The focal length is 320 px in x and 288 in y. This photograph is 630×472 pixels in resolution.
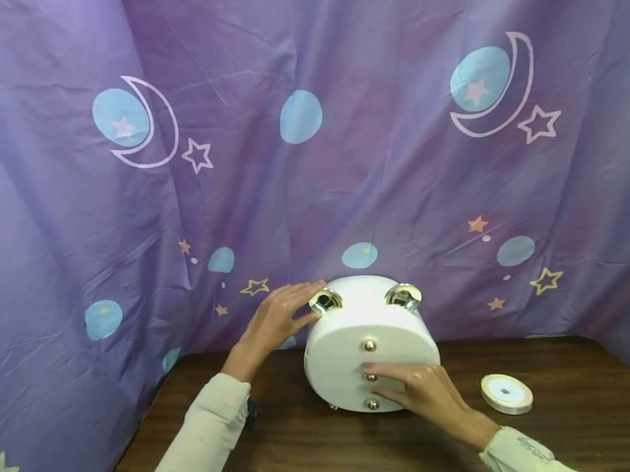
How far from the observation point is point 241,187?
582 mm

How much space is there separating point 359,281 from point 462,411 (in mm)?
295

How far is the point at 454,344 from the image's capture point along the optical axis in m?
0.843

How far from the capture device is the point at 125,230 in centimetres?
53.7

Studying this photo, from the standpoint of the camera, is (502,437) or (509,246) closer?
(502,437)

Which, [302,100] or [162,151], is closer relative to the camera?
[302,100]

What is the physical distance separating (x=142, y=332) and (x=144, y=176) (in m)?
0.353

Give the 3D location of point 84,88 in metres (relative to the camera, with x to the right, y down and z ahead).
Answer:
(-0.327, -0.233, 0.436)

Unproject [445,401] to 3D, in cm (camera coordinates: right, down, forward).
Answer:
(18.6, 26.4, 47.6)

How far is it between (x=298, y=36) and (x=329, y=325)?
514 mm

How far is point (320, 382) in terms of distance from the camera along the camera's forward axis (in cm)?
58.4

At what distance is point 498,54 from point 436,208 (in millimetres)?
270

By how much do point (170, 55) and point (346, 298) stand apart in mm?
535

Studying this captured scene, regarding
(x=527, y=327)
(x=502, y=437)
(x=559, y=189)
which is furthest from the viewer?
(x=527, y=327)

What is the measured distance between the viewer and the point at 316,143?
21.89 inches

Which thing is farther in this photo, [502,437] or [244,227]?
[244,227]

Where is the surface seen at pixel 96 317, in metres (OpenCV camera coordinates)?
(-0.368, 0.154, 0.516)

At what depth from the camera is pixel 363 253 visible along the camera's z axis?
2.137ft

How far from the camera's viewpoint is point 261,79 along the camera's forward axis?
1.646 ft

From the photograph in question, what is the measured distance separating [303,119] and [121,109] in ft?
0.937

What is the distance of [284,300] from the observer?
1.732ft

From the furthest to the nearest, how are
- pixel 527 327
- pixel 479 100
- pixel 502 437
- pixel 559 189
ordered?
pixel 527 327, pixel 559 189, pixel 479 100, pixel 502 437

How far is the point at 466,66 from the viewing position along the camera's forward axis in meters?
0.492
